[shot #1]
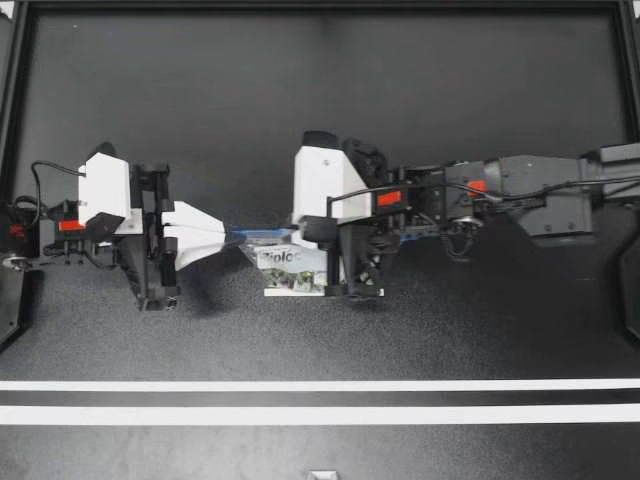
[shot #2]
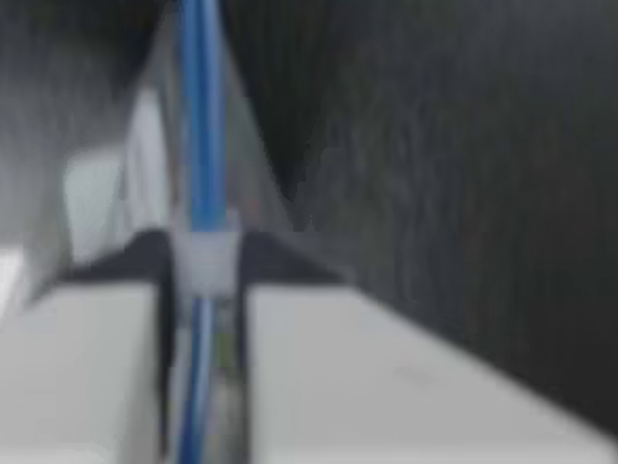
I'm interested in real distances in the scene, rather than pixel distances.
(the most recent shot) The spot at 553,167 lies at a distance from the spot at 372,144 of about 4.2 cm.
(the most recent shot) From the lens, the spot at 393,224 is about 30.1 cm away.
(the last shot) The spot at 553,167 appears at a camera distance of 30.9 cm.
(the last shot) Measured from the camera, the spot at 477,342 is 29.8 cm away.
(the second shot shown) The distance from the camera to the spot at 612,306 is 30.5 cm.
